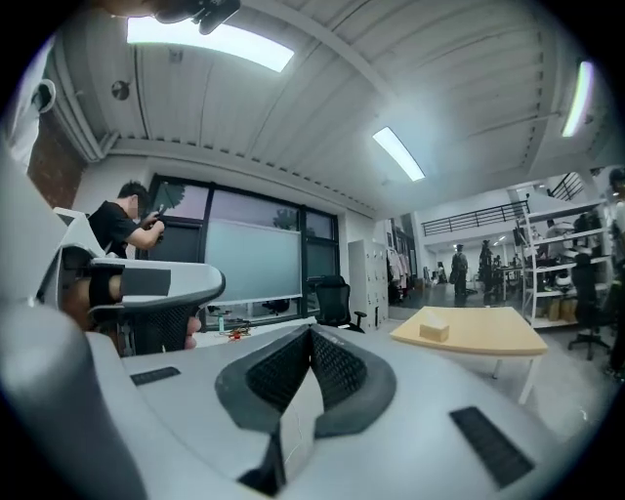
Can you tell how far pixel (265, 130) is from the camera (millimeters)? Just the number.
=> 1369
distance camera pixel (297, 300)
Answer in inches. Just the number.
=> 102.2
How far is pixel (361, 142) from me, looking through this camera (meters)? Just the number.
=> 1.564
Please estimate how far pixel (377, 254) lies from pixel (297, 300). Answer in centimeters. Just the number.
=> 183.7
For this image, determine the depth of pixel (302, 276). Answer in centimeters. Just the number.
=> 259.5
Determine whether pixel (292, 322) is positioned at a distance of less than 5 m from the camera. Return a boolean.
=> True
